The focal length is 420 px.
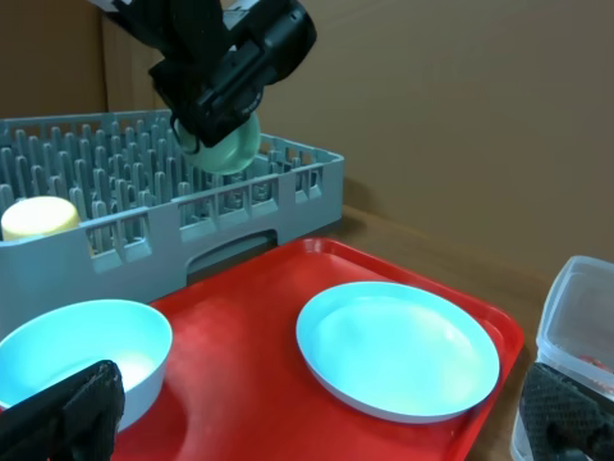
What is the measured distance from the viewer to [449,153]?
0.61 metres

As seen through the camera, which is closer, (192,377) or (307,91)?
(192,377)

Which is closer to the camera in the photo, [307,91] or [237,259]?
[237,259]

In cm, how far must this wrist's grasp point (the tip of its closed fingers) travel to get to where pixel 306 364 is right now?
28.6

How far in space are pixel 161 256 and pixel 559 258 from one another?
507 millimetres

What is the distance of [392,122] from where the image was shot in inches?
25.59

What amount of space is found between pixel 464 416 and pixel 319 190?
1.237ft

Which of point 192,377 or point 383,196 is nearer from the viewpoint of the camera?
point 192,377

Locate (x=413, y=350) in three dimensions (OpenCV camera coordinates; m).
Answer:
(0.102, 0.113, 0.390)

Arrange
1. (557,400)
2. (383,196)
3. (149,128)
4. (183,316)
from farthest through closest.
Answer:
1. (149,128)
2. (383,196)
3. (183,316)
4. (557,400)

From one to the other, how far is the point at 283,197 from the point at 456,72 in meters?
0.30

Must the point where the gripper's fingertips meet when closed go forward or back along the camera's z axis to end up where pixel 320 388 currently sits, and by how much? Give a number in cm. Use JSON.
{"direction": "forward", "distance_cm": 24.8}

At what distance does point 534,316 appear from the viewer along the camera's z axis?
0.46m

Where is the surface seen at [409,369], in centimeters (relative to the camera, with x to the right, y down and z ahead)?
(9.2, 12.4, 36.7)

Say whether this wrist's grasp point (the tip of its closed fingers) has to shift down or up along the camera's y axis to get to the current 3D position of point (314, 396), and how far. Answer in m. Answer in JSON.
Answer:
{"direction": "down", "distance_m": 0.099}

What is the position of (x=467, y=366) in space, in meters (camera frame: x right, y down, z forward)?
(0.145, 0.123, 0.367)

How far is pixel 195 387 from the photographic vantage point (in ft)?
1.10

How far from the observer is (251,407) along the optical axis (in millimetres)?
321

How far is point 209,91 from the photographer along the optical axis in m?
0.35

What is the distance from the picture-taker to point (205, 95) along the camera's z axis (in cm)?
35.1

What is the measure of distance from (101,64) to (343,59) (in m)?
0.59

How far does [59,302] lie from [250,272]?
0.20m

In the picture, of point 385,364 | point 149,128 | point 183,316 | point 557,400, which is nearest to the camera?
point 557,400

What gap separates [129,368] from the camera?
0.34 m

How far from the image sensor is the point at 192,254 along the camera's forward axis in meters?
0.46

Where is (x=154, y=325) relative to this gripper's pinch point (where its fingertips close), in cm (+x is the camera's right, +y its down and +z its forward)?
(-12.6, 4.2, 24.3)

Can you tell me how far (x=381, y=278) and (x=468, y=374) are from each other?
0.566 feet
